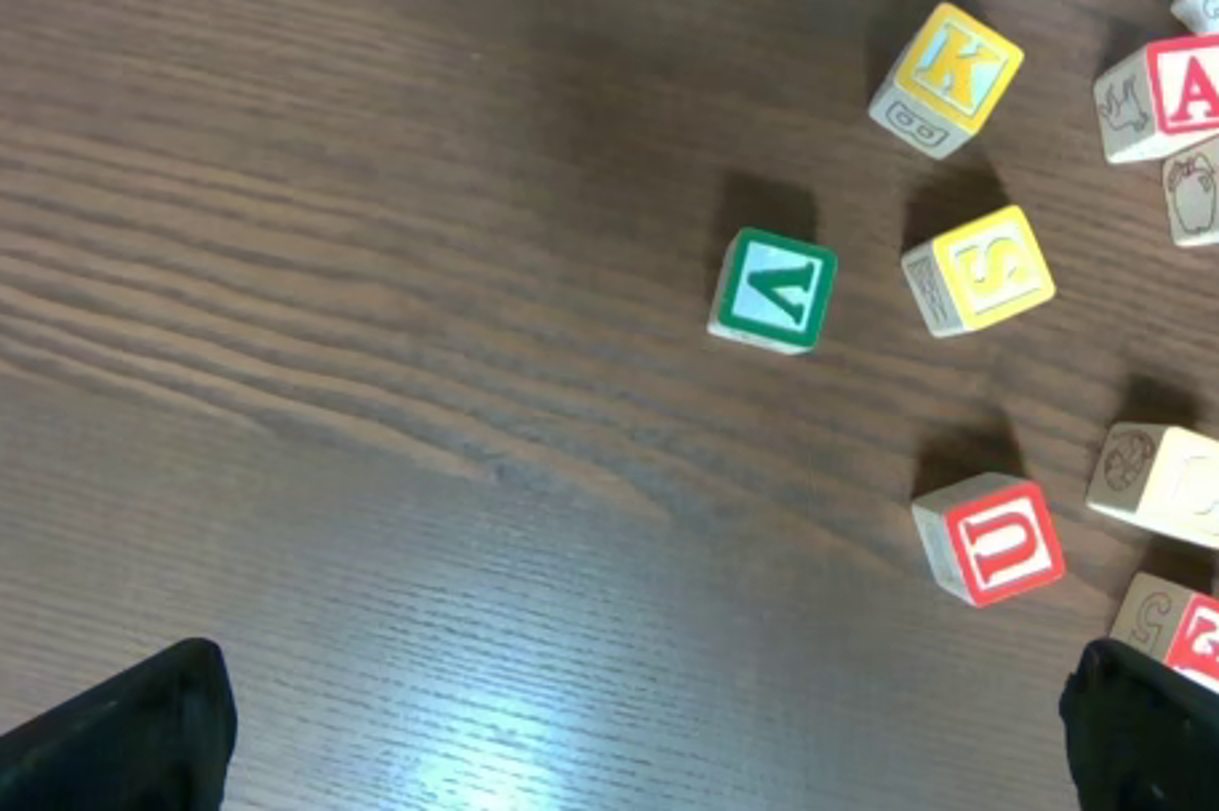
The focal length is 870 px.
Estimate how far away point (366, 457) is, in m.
0.285
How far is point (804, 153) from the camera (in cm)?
28.8
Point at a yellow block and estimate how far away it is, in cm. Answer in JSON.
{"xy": [958, 68], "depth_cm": 25.8}
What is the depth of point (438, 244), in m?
0.286
